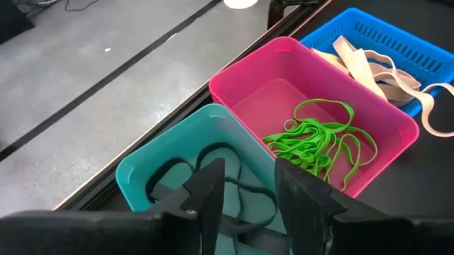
the pink basket at pixel 284,59 offset left or right (centimeters; positive means right) ... 6.2
lateral correction for the teal basket at pixel 152,166 ... left
up/down move to align with the pink basket at pixel 284,59 (tool frame) (centimeters; use signs: + is down) ... -3.9
